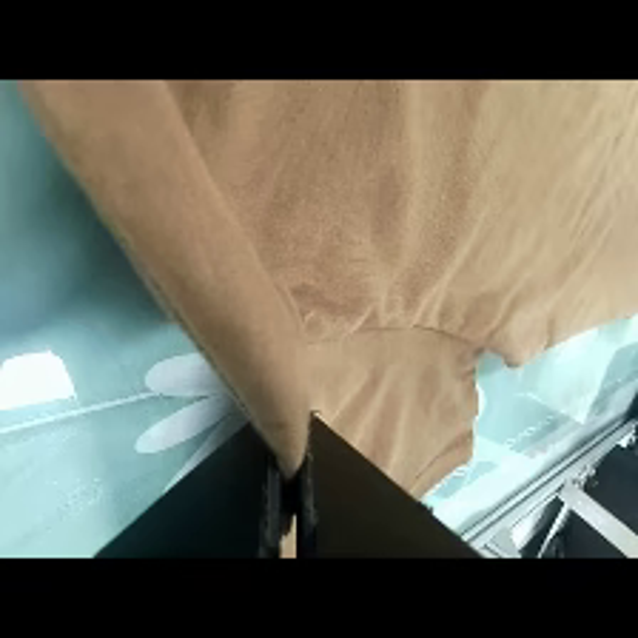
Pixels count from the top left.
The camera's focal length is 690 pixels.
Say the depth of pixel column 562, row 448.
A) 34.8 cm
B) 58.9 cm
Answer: B
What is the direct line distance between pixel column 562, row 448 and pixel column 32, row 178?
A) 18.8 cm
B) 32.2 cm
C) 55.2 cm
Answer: C
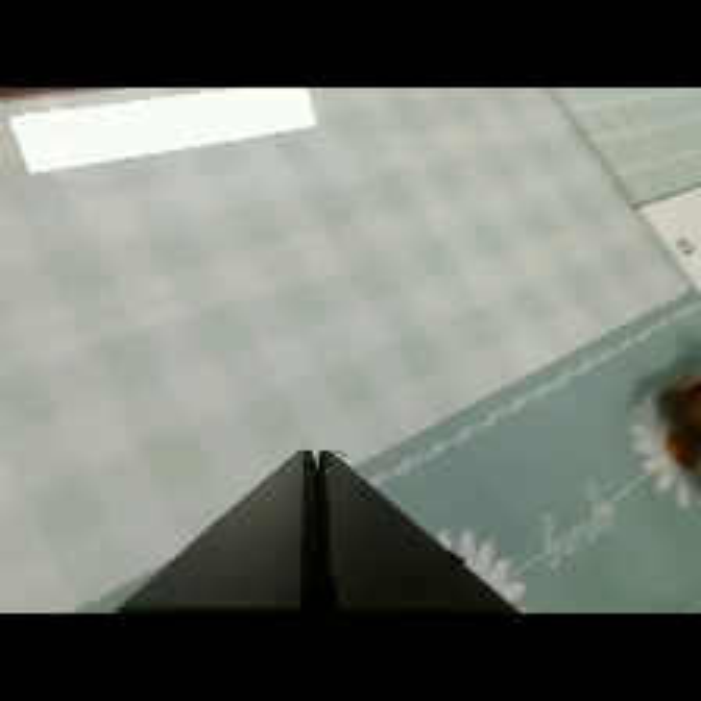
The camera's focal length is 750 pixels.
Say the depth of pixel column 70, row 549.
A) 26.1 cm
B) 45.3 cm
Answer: B
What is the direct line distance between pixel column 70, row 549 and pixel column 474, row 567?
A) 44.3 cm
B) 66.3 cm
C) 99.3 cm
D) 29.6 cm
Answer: D
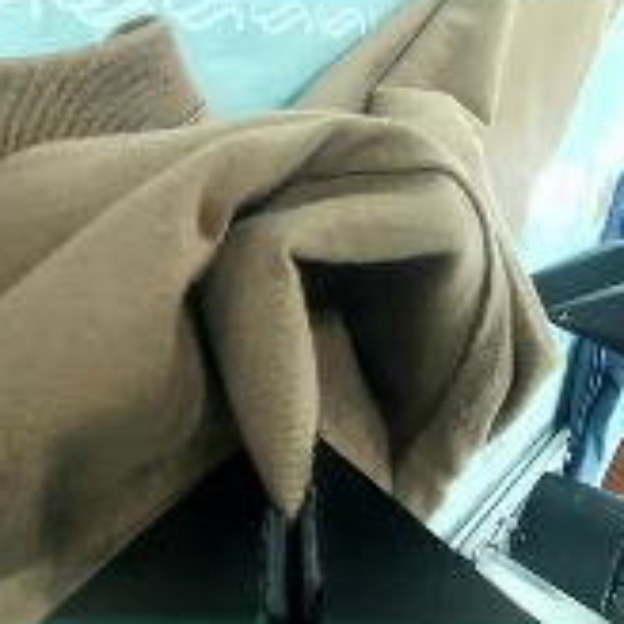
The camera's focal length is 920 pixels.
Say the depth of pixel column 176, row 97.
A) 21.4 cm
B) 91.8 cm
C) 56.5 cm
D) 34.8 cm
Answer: A
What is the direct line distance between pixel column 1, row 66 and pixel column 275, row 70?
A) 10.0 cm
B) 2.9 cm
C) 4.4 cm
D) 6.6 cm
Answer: A
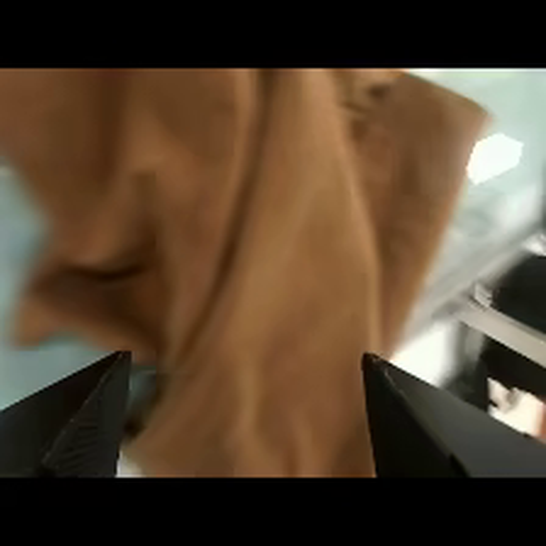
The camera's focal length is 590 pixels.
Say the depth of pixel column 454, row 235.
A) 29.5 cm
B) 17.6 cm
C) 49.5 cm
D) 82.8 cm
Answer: C
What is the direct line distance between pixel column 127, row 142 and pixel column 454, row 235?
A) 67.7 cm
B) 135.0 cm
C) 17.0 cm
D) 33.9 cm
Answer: D
